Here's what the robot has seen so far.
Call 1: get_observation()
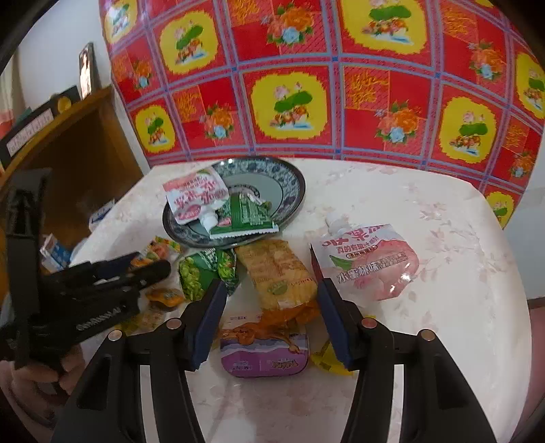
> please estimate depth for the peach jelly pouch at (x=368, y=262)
5.0in
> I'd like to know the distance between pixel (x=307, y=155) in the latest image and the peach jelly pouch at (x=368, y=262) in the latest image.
9.6in
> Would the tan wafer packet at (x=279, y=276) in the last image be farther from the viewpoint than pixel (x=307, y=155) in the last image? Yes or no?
No
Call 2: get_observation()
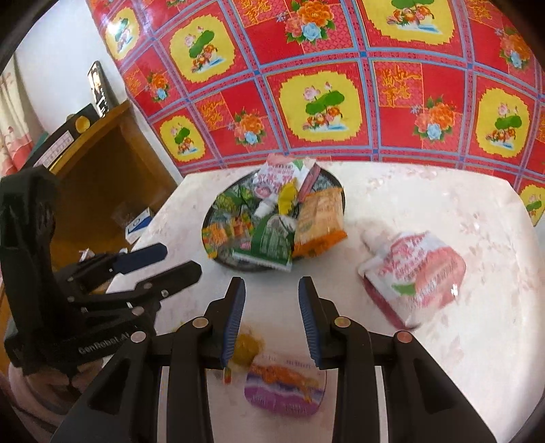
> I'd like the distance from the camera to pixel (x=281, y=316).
6.8in
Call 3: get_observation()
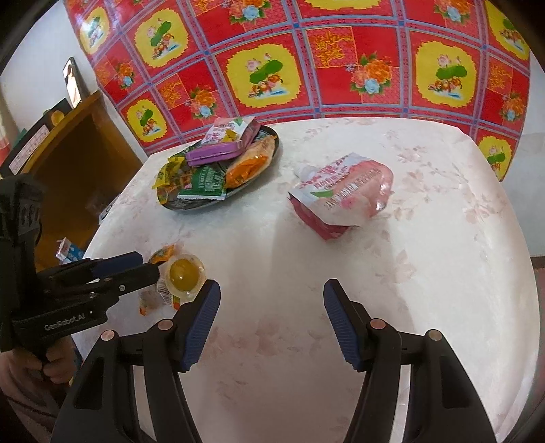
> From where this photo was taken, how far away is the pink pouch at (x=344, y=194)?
5.3in
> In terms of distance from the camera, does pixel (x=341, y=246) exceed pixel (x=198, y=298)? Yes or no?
Yes
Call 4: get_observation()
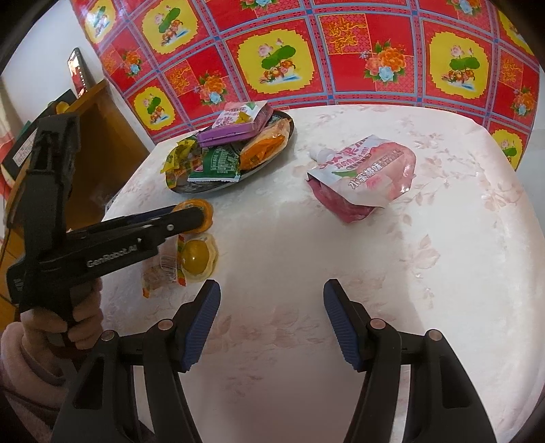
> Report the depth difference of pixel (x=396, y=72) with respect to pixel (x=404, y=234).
2.8in
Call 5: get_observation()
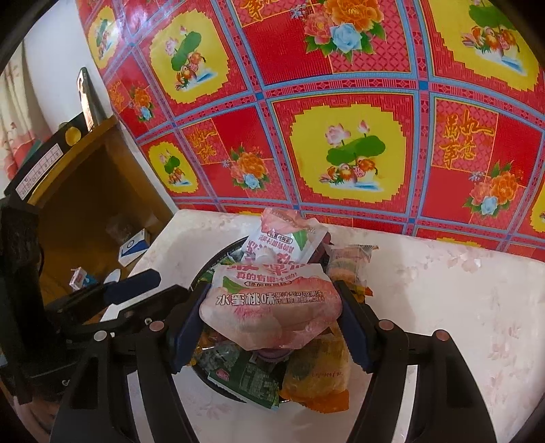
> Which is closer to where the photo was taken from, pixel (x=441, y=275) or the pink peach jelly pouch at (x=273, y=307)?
The pink peach jelly pouch at (x=273, y=307)
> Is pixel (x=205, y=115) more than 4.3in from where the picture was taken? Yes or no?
Yes
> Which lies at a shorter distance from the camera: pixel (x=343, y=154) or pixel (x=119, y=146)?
Pixel (x=343, y=154)
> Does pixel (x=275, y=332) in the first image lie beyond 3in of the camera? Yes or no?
Yes
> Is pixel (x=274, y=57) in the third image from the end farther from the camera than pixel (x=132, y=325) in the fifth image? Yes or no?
Yes
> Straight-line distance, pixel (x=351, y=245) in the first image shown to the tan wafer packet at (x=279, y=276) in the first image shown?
2.3in
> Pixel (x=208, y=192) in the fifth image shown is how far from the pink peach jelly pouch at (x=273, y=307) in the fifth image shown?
10.9in
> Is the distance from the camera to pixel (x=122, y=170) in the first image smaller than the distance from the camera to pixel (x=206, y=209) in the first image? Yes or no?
No
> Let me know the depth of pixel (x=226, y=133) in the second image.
13.6in
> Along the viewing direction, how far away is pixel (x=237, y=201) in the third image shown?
8.6in
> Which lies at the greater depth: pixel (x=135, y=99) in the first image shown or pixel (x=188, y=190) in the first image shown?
Pixel (x=135, y=99) in the first image shown
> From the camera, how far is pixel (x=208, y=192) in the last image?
13.2in
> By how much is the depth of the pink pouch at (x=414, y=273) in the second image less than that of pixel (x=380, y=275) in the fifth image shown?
2.0in
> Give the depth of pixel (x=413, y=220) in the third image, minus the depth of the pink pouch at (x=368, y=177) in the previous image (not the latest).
1.0in
